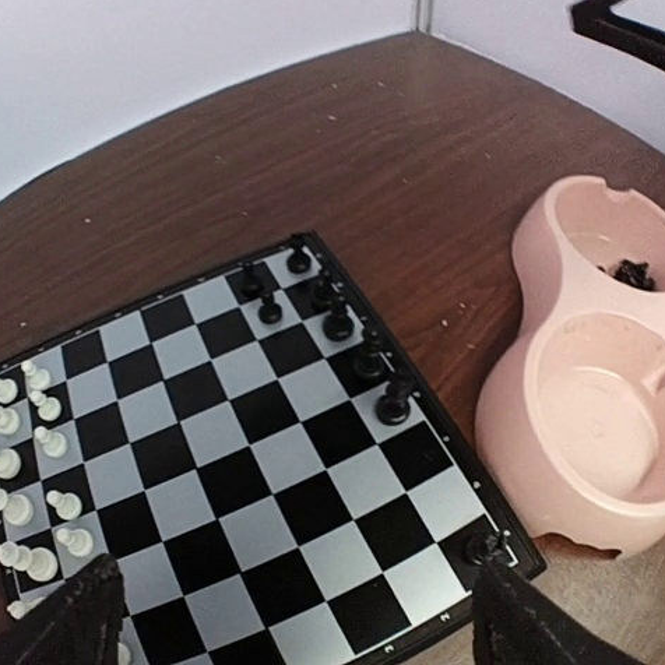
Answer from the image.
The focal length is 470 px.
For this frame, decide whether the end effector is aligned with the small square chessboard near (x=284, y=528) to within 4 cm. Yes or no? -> no
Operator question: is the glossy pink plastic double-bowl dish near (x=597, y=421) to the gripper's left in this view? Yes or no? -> no
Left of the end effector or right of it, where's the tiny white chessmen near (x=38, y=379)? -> left
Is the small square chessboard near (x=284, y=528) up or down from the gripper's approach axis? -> down
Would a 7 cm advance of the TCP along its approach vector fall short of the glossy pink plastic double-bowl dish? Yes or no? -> yes
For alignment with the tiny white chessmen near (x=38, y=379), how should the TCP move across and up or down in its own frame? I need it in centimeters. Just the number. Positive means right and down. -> [-17, 5]
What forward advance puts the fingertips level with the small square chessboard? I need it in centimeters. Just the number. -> 11
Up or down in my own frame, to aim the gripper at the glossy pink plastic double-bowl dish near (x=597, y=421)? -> down
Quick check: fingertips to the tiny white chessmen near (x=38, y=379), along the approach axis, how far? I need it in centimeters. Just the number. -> 18
